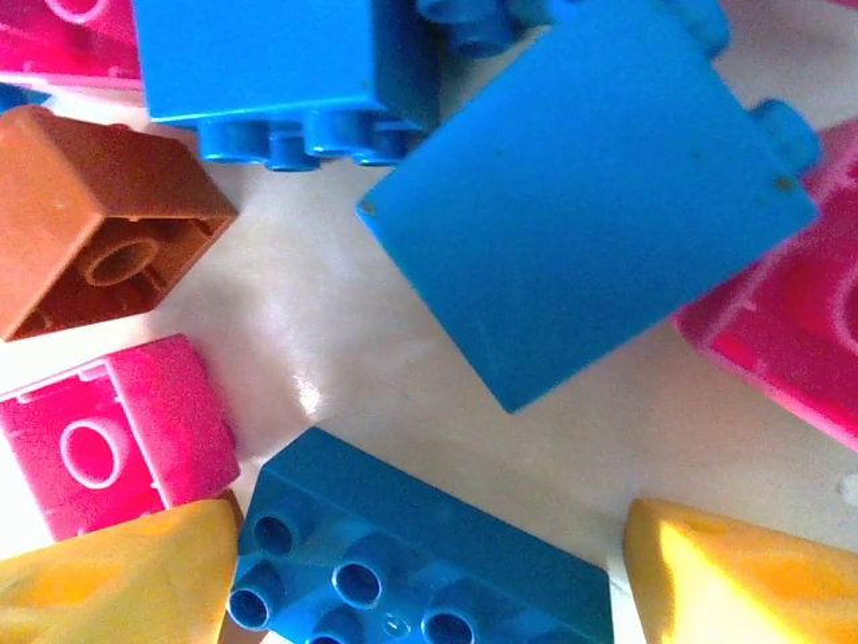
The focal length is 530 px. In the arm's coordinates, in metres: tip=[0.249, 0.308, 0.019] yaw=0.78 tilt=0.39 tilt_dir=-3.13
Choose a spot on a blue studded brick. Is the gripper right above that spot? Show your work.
Blue studded brick: at (417, 565)
Going straight down, the gripper lands at: (432, 527)
Offset right in the image ~ 0.000 m
Offset up in the image ~ -0.003 m
Image right, in the arm's axes = (cos(yaw), sin(yaw)) = (cos(0.78), sin(0.78)) = (0.711, 0.703)
Image up, in the arm's axes = (-sin(yaw), cos(yaw)) = (-0.703, 0.711)
Move = offset right * image right + offset up * image up = 0.000 * (0.711, 0.703) + (-0.003) * (-0.703, 0.711) = (0.002, -0.002) m
Target = tip + move = (0.249, 0.308) + (0.002, -0.002) = (0.251, 0.306) m
Distance to move = sqrt(0.002**2 + (-0.002)**2) = 0.003 m
Lined up (within 0.02 m)? 0.003 < 0.02, so yes
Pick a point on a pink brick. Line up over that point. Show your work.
Pink brick: at (114, 435)
Going straight down, the gripper lands at: (432, 527)
Offset right in the image ~ -0.055 m
Offset up in the image ~ 0.015 m
Image right, in the arm's axes = (cos(yaw), sin(yaw)) = (cos(0.78), sin(0.78)) = (0.711, 0.703)
Image up, in the arm's axes = (-sin(yaw), cos(yaw)) = (-0.703, 0.711)
Move = offset right * image right + offset up * image up = -0.055 * (0.711, 0.703) + 0.015 * (-0.703, 0.711) = (-0.050, -0.028) m
Target = tip + move = (0.249, 0.308) + (-0.050, -0.028) = (0.199, 0.280) m
Distance to move = sqrt((-0.050)**2 + (-0.028)**2) = 0.057 m
Already lined up (within 0.02 m)? 0.057 >= 0.02, so no
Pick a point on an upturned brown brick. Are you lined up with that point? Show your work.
Upturned brown brick: at (101, 222)
Going straight down, the gripper lands at: (432, 527)
Offset right in the image ~ -0.042 m
Offset up in the image ~ 0.053 m
Image right, in the arm's axes = (cos(yaw), sin(yaw)) = (cos(0.78), sin(0.78)) = (0.711, 0.703)
Image up, in the arm's axes = (-sin(yaw), cos(yaw)) = (-0.703, 0.711)
Move = offset right * image right + offset up * image up = -0.042 * (0.711, 0.703) + 0.053 * (-0.703, 0.711) = (-0.067, 0.008) m
Target = tip + move = (0.249, 0.308) + (-0.067, 0.008) = (0.182, 0.316) m
Distance to move = sqrt((-0.067)**2 + 0.008**2) = 0.067 m
Lined up (within 0.02 m)? 0.067 >= 0.02, so no
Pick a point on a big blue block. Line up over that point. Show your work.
Big blue block: at (590, 188)
Going straight down, the gripper lands at: (432, 527)
Offset right in the image ~ 0.024 m
Offset up in the image ~ 0.055 m
Image right, in the arm's axes = (cos(yaw), sin(yaw)) = (cos(0.78), sin(0.78)) = (0.711, 0.703)
Image up, in the arm's axes = (-sin(yaw), cos(yaw)) = (-0.703, 0.711)
Move = offset right * image right + offset up * image up = 0.024 * (0.711, 0.703) + 0.055 * (-0.703, 0.711) = (-0.022, 0.056) m
Target = tip + move = (0.249, 0.308) + (-0.022, 0.056) = (0.227, 0.364) m
Distance to move = sqrt((-0.022)**2 + 0.056**2) = 0.060 m
Already lined up (within 0.02 m)? 0.060 >= 0.02, so no
